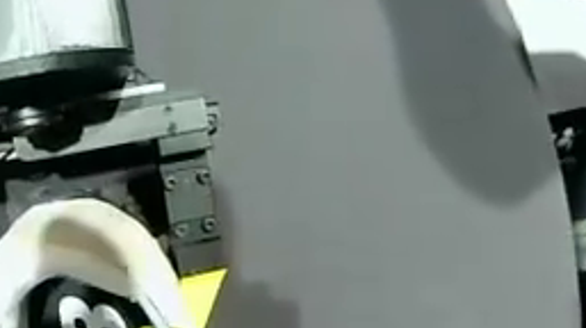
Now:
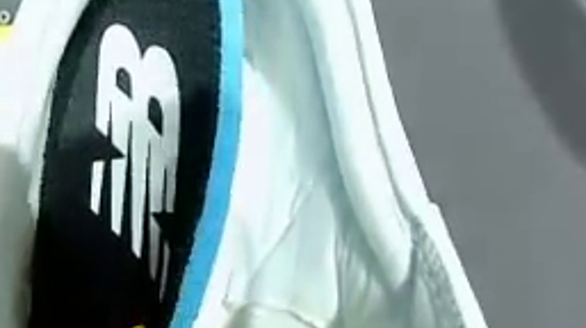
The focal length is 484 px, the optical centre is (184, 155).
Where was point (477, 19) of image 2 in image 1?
[378, 106]
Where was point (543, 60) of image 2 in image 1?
[456, 115]
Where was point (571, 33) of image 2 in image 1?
[491, 61]
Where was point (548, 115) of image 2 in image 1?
[461, 171]
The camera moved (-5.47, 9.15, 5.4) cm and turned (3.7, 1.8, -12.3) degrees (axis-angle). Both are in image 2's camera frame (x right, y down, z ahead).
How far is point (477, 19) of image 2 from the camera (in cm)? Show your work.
Match in image 1: (378, 106)
Lens distortion: too large to triangulate
Depth by eye ≈ 23.4 cm
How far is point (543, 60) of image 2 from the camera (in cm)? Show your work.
Match in image 1: (456, 115)
Lens distortion: too large to triangulate
Depth by eye ≈ 24.3 cm
